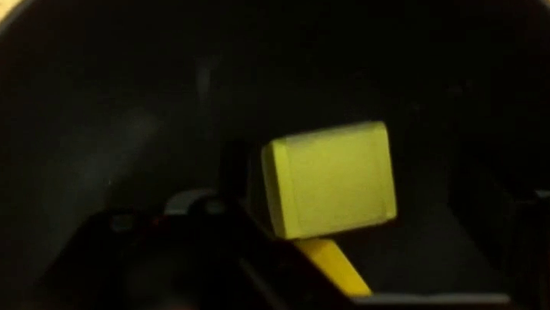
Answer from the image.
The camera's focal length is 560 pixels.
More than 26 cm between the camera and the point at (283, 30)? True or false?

false

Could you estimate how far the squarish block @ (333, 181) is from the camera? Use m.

approximately 0.164 m

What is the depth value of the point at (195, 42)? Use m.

approximately 0.170 m

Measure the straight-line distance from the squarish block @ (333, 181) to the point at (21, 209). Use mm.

approximately 88 mm

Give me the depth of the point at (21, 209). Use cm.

approximately 15.6 cm

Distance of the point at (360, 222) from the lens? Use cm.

approximately 16.8 cm

